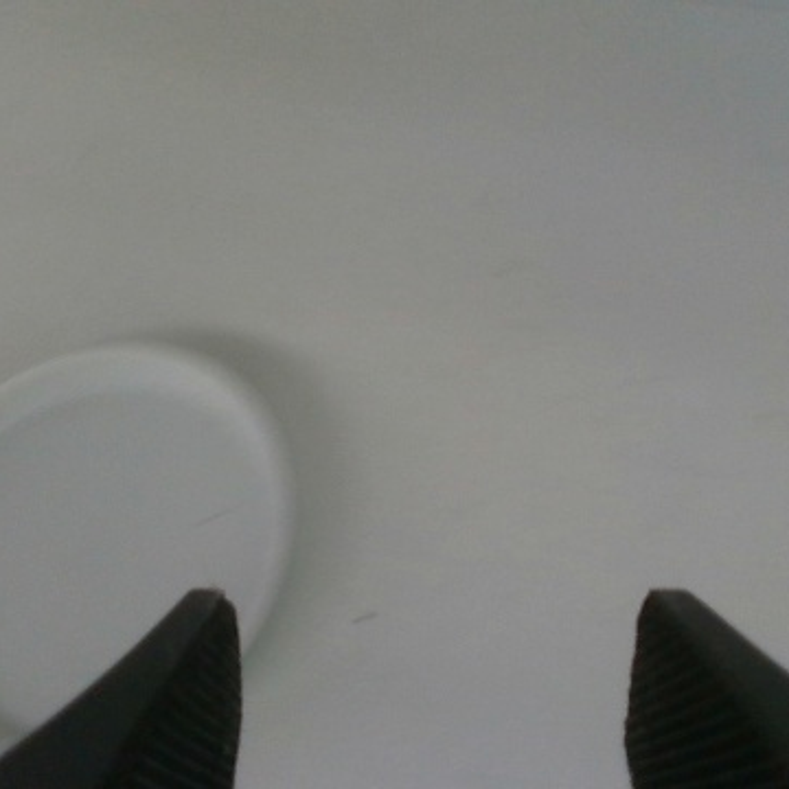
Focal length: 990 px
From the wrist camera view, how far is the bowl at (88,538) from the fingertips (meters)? 0.373 meters in a straight line.
